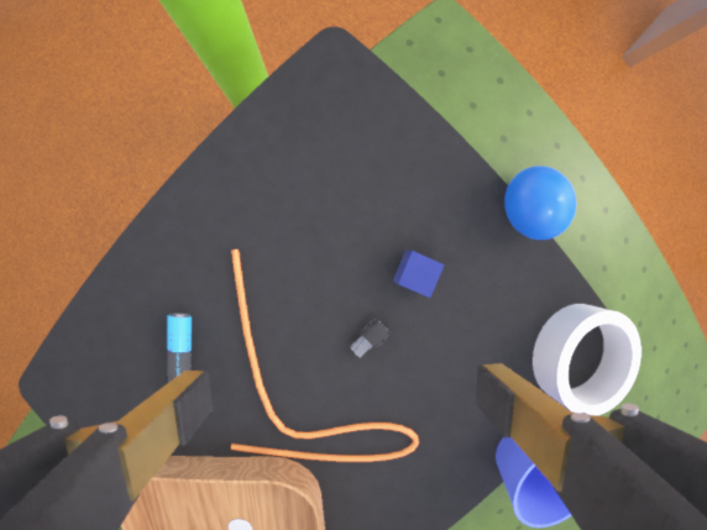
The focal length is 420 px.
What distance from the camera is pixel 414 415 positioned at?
362mm

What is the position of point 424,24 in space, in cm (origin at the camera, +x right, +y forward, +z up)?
(6.8, 34.6, 22.6)

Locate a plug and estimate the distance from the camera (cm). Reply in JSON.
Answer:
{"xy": [370, 337], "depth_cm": 34.0}

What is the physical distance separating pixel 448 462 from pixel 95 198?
49.79 inches

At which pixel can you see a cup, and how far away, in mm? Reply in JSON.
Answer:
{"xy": [533, 491], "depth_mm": 341}

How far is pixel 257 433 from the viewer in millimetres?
354

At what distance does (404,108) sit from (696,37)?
197.0 centimetres

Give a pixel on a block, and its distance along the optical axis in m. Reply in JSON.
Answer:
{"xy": [418, 273], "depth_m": 0.326}

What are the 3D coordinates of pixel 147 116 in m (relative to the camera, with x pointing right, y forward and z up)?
(-0.639, 1.145, 0.467)

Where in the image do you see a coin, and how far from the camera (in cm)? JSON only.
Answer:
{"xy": [240, 528], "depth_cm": 35.3}

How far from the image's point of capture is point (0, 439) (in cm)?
115.8

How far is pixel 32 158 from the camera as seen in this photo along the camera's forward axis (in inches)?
44.18

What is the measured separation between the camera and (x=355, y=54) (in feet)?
1.122

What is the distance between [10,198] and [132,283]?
130.5 centimetres

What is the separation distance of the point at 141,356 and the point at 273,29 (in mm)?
1157

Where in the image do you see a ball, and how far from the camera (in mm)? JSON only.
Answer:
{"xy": [540, 203], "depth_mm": 299}

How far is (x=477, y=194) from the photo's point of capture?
0.355m

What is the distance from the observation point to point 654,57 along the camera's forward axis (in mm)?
1237

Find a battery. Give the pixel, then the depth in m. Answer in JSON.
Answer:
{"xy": [178, 344], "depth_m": 0.325}

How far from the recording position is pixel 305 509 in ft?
1.174
